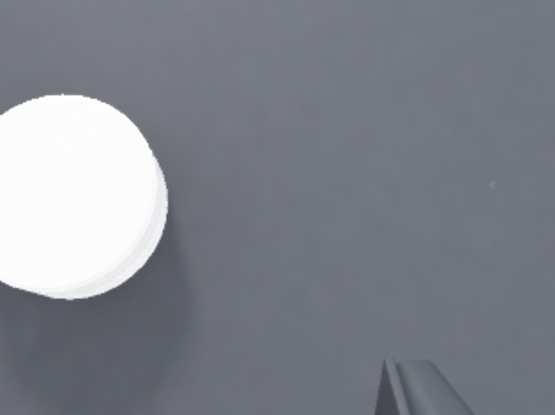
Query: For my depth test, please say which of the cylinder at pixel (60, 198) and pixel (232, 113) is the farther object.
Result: pixel (232, 113)
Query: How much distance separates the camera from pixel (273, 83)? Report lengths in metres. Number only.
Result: 0.203
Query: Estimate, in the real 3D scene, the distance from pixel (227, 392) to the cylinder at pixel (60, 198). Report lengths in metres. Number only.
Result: 0.069
